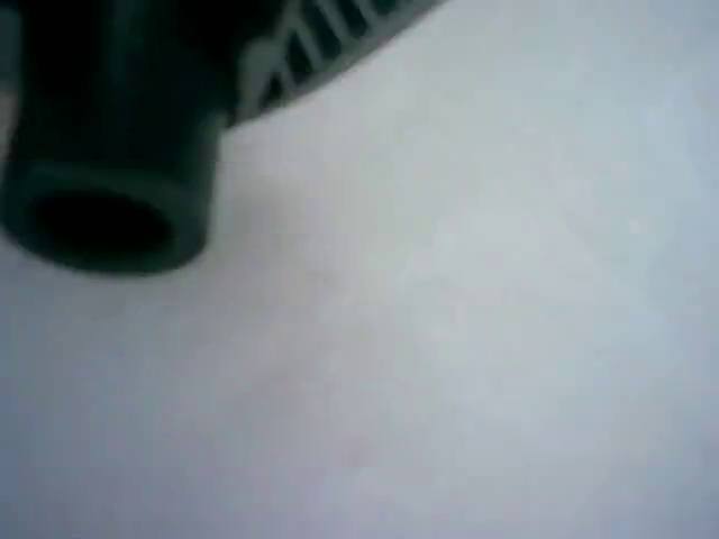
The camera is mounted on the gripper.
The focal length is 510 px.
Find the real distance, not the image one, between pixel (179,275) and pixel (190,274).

0.3 centimeters.

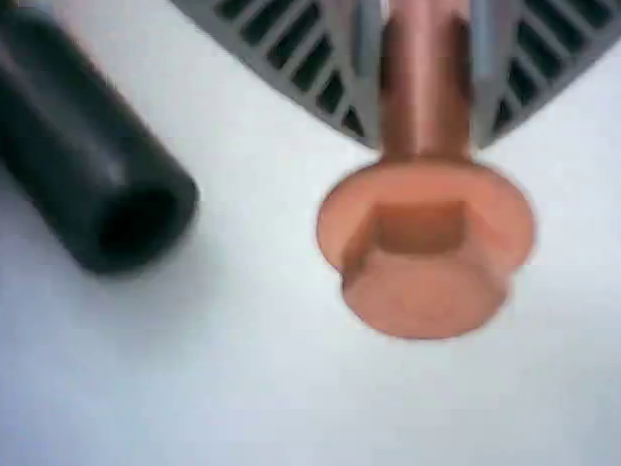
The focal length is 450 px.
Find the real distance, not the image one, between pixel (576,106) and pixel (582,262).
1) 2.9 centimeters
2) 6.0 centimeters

2) 6.0 centimeters

